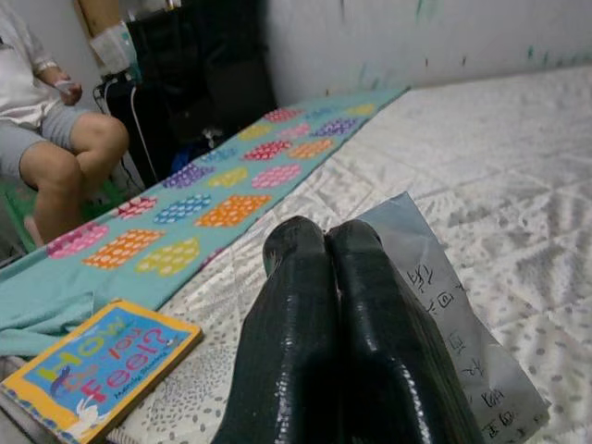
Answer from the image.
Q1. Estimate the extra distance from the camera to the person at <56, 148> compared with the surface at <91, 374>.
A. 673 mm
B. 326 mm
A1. A

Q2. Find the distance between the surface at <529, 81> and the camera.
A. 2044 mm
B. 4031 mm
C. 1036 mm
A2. C

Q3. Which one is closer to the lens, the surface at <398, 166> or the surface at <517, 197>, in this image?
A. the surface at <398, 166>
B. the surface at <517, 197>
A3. B

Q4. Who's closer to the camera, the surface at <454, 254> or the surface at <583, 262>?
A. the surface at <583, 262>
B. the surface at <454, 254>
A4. A

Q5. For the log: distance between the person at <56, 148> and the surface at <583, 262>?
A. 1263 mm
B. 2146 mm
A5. A

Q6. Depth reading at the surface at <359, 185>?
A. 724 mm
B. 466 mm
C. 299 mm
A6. A

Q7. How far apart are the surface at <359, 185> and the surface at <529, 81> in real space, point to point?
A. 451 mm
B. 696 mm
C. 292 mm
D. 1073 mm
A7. B

